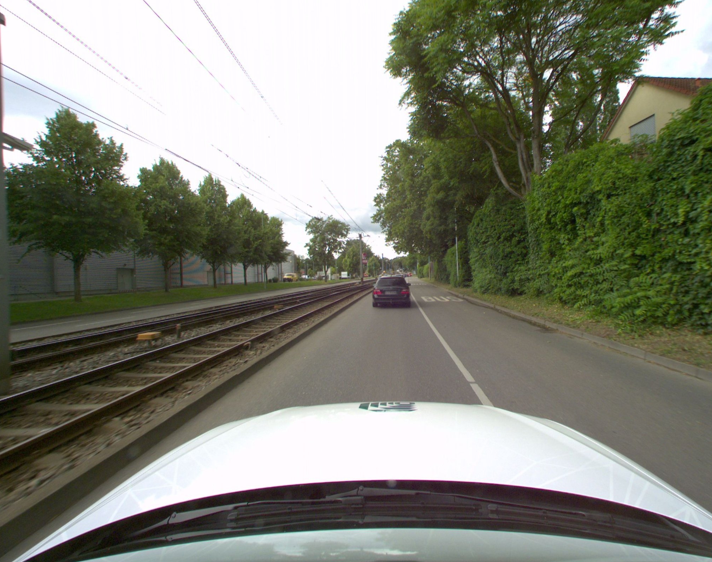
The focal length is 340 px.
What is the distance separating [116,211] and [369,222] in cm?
2672

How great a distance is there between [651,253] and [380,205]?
132 feet

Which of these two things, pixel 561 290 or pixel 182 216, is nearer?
pixel 561 290

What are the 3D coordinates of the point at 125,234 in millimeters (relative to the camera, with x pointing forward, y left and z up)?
(26454, 16726, 3398)

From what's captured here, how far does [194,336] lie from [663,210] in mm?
11109

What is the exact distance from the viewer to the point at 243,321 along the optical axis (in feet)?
40.4

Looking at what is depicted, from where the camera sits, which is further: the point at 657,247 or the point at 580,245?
the point at 580,245

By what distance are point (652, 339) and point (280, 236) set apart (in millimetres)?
58840

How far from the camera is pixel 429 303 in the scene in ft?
56.5

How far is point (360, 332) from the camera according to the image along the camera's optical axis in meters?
8.96

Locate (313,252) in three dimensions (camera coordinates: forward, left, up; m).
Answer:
(74.59, 8.86, 6.02)

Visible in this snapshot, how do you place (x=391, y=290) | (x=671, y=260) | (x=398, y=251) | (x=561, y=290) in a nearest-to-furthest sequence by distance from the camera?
(x=671, y=260) < (x=561, y=290) < (x=391, y=290) < (x=398, y=251)

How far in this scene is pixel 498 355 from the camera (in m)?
6.05

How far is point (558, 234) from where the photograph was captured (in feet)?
31.8

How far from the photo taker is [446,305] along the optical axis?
51.8 feet

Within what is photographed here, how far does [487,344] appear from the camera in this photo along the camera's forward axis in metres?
6.95

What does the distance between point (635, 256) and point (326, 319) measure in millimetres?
8311

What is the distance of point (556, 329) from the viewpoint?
8.74 meters

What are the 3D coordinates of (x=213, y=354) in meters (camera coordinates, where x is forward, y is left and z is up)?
(7.05, 2.78, -1.42)

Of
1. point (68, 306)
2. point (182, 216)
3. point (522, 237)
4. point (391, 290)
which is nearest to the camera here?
point (391, 290)

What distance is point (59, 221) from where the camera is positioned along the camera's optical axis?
70.5 ft

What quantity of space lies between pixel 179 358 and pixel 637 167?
32.8 feet

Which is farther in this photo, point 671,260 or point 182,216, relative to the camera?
point 182,216
